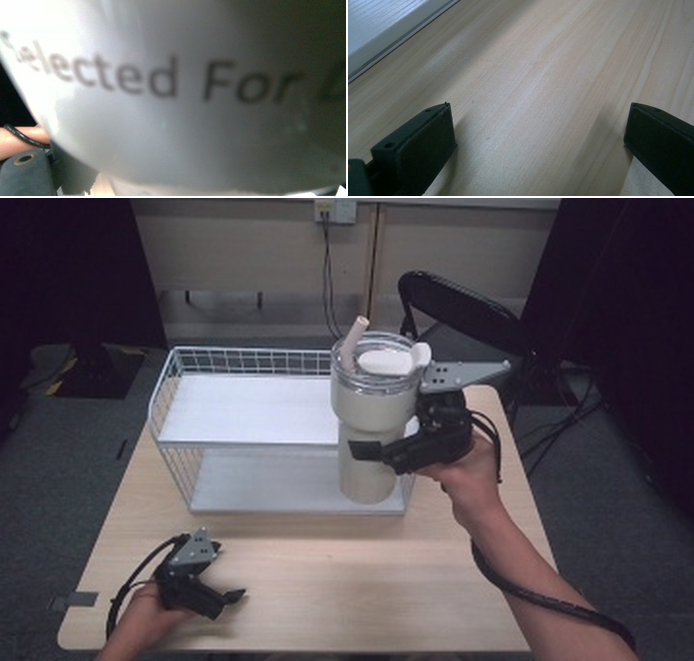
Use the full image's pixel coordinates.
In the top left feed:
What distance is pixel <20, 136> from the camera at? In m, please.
0.393
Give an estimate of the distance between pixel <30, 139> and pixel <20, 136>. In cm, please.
2.1
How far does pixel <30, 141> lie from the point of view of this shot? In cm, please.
39.7
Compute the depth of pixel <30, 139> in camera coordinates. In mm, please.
400
